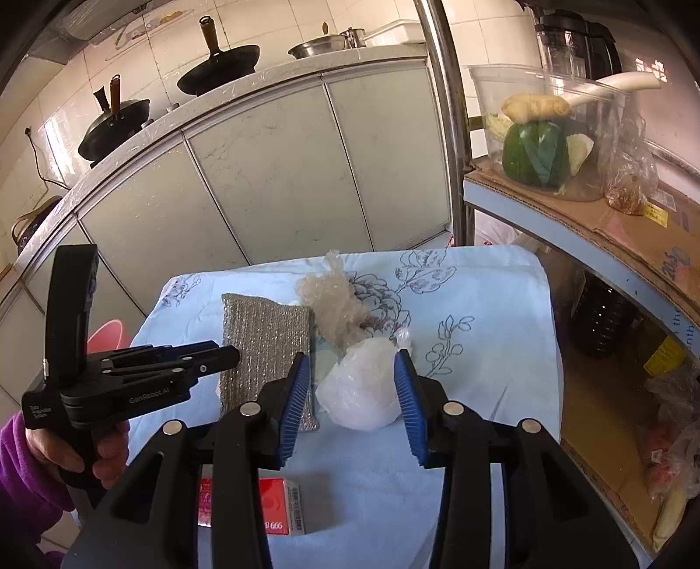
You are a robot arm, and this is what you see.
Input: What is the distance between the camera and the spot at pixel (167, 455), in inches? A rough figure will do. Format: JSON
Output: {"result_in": 2}
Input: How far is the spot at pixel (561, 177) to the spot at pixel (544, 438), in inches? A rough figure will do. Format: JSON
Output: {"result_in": 13}
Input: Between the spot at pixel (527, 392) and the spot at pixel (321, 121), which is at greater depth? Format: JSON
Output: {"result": "spot at pixel (321, 121)"}
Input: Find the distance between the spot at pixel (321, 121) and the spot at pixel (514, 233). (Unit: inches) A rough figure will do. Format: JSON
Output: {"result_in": 26}
